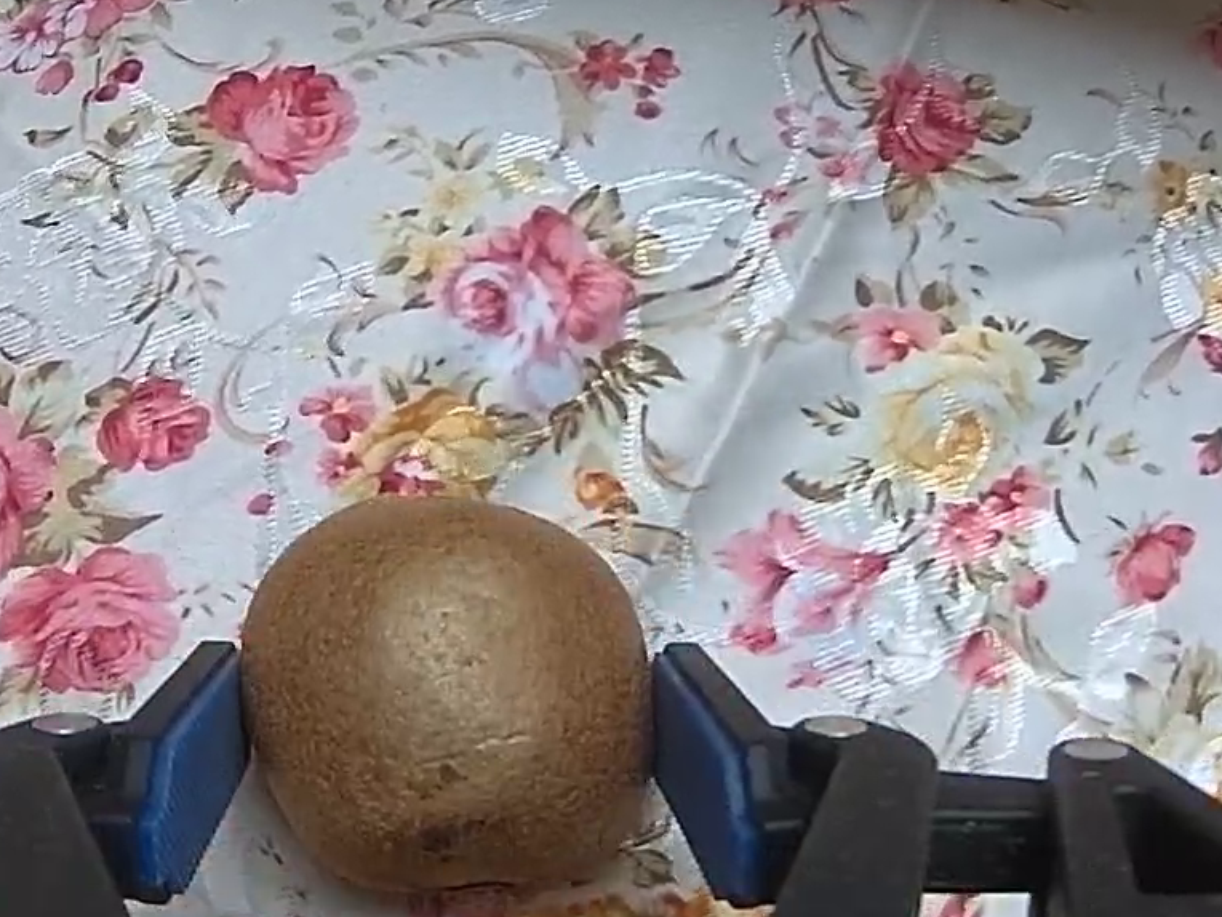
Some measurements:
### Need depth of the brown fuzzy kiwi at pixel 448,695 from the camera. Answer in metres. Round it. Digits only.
0.12

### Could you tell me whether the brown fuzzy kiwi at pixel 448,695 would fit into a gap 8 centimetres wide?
Yes

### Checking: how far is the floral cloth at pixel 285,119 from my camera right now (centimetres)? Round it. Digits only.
20

